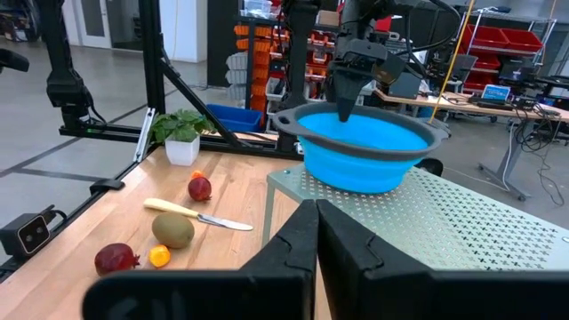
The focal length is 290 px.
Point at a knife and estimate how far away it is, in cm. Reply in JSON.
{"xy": [155, 204], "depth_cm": 54.5}
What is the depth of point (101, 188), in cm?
59.0
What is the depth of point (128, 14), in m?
5.282
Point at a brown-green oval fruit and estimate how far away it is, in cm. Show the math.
Pixel: (172, 227)
Edges: (153, 220), (191, 239)
Apparent size = √((191 − 153)² + (239 − 220)²) = 42 px
True size ≈ 6.7 cm
Depth = focal length × true size / apparent size = 290 × 6.7 / 42 = 46.3 cm
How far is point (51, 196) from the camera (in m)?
1.877
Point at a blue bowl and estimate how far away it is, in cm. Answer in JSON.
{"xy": [362, 151], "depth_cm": 31.5}
